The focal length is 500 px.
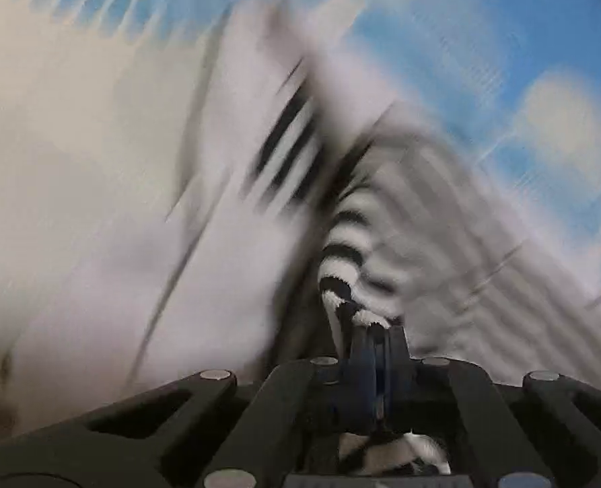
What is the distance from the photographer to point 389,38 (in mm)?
315

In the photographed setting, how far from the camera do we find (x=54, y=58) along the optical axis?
213mm

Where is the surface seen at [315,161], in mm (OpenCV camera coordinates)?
(8, -44, 267)

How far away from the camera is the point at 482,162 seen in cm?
33.3

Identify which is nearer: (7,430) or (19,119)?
(7,430)

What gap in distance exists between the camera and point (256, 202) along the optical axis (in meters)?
0.247

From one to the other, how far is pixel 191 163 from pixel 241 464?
0.618 feet

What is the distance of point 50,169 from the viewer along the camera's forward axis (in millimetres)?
205

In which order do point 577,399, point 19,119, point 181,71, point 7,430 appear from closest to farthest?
point 577,399, point 7,430, point 19,119, point 181,71

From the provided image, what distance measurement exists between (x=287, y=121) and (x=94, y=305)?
13.9 centimetres

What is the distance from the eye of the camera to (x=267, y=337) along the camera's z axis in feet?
0.770

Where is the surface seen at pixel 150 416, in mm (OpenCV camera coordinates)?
(-28, 31, 84)

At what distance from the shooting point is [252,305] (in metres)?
0.235

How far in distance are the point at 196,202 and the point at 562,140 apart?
32.8 cm

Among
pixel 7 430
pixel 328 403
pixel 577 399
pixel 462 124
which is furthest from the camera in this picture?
pixel 462 124

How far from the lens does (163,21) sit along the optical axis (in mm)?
244

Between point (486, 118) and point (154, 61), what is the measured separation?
0.242 m

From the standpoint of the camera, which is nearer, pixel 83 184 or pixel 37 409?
pixel 37 409

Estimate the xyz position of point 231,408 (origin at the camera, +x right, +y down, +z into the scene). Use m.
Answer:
(-0.014, 0.031, 0.092)

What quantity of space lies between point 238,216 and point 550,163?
27.8 centimetres

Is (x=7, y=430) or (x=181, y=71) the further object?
(x=181, y=71)

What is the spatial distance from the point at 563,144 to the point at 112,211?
1.211ft

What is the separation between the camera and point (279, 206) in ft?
0.829
